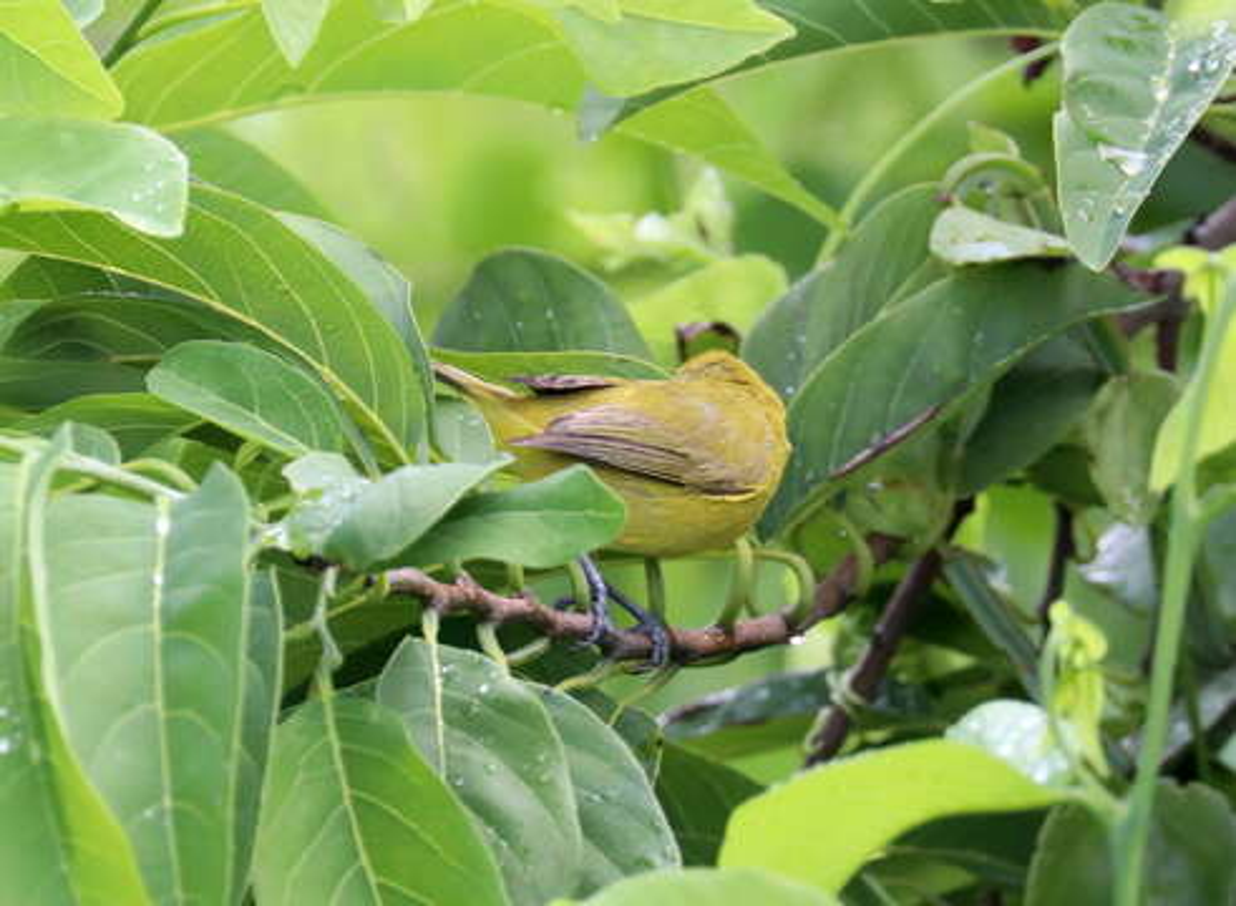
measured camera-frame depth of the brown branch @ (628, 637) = 691 millimetres
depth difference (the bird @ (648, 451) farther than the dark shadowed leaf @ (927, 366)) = 138 millimetres
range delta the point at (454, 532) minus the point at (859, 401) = -177 millimetres
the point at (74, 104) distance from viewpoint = 625 millimetres
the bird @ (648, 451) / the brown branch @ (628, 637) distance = 223 millimetres
